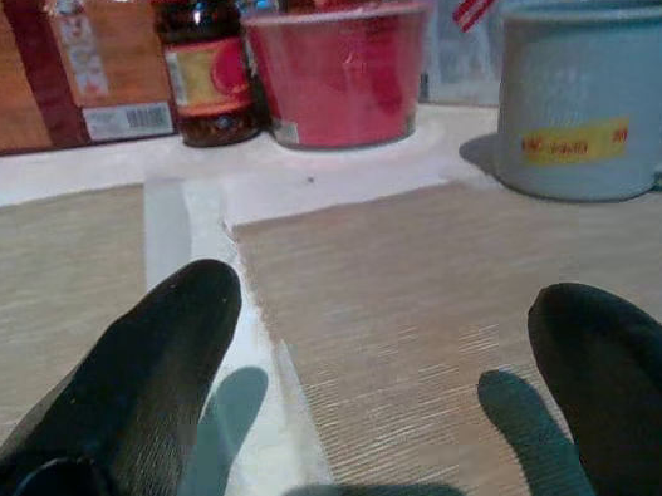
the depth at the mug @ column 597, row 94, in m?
Maybe 0.212m.
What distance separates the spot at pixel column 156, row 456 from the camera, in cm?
Around 6.9cm.
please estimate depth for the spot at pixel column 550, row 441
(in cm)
The spot at pixel column 550, row 441 sits about 11.8cm away.
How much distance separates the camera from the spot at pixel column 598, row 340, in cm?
Roughly 7.9cm.
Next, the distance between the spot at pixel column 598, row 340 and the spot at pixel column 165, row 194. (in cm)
It comes to 26.7cm.
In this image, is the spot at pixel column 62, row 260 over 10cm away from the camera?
yes
